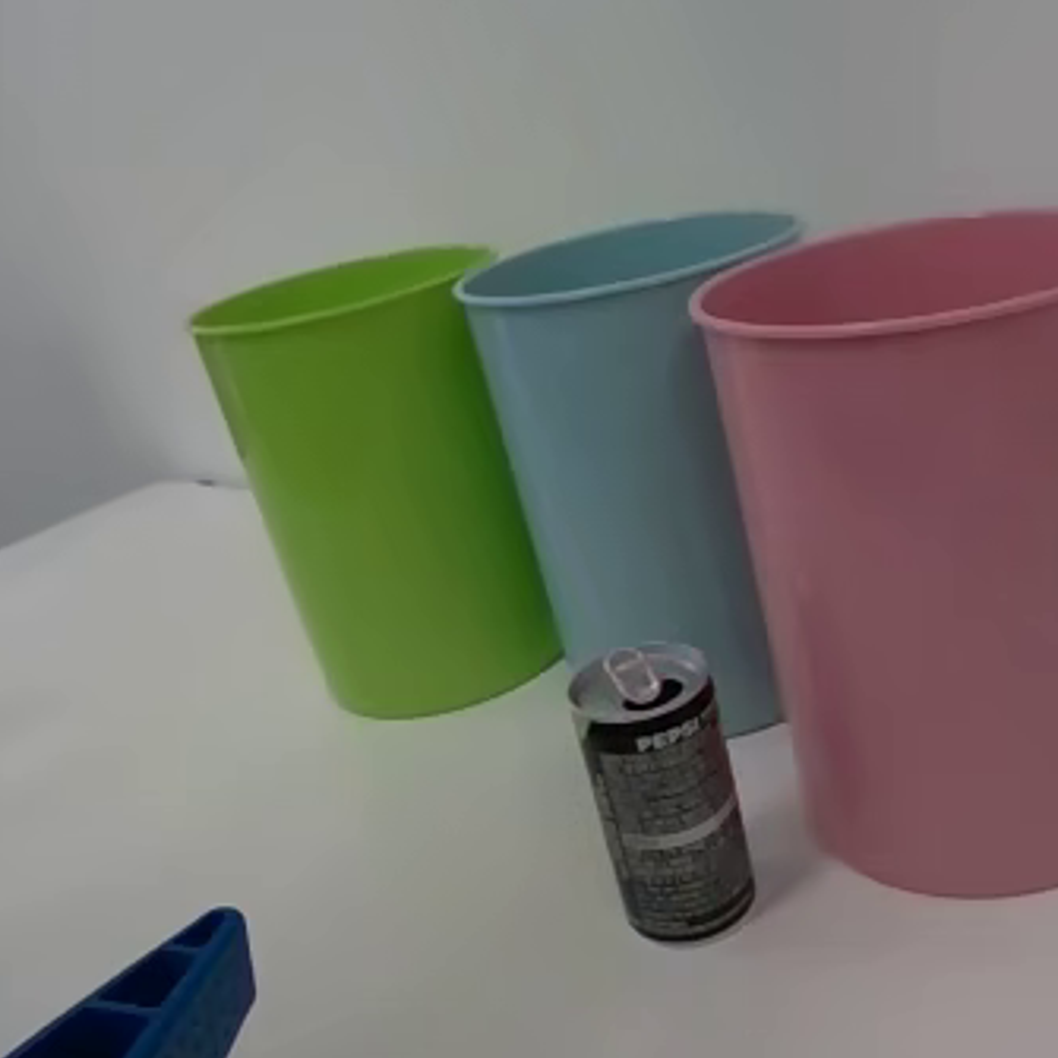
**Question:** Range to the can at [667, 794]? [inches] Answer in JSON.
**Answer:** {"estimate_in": 17}

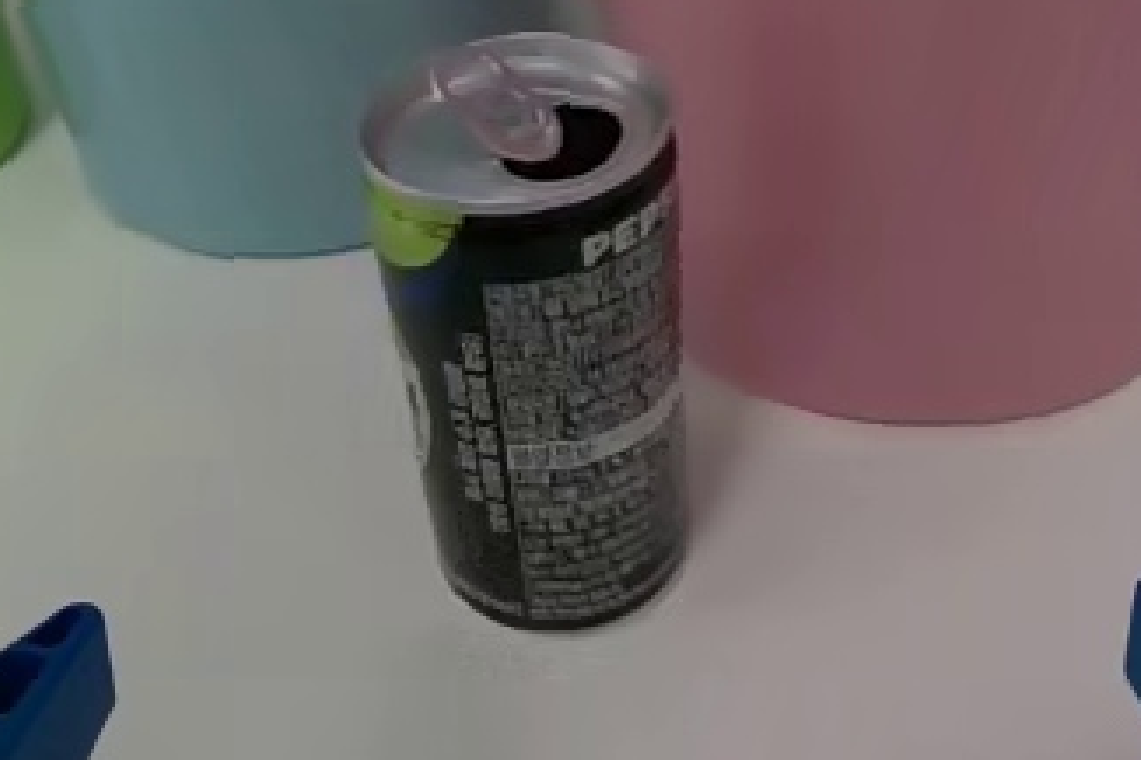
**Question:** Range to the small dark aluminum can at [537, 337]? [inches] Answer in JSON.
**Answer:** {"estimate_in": 9}

